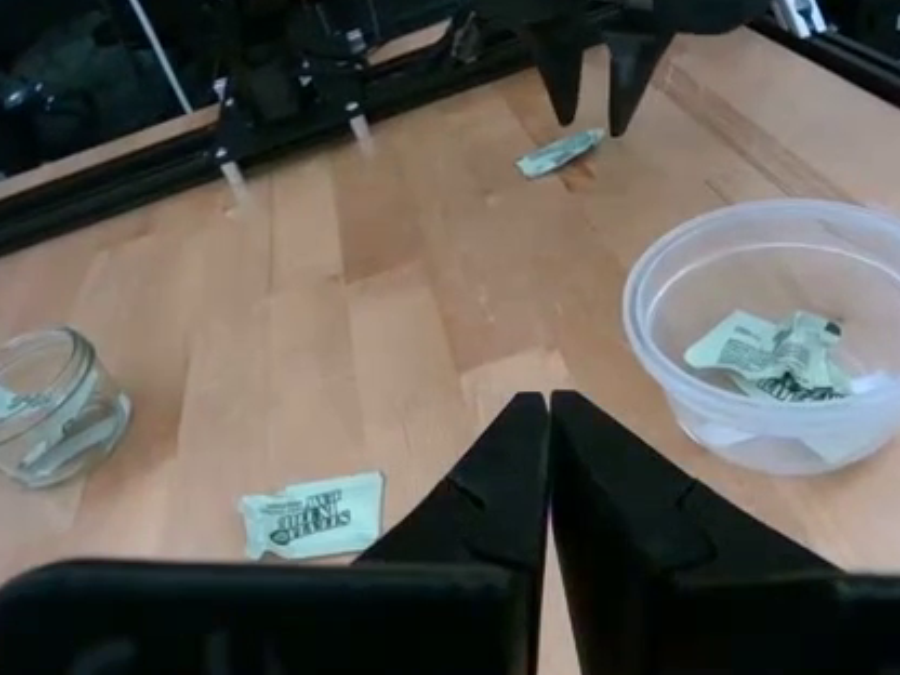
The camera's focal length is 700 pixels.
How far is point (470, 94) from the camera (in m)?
0.552
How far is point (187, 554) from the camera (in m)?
0.285
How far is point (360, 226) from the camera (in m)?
0.447
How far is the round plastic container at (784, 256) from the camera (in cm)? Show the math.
Real span ≈ 10.2 cm
Opposite edges: (732, 205), (880, 444)
Apparent span = √((880 − 732)² + (444 − 205)²) = 281 px
Distance from the camera = focal length × real span / apparent span = 700 × 10.2 / 281 = 25.4 cm
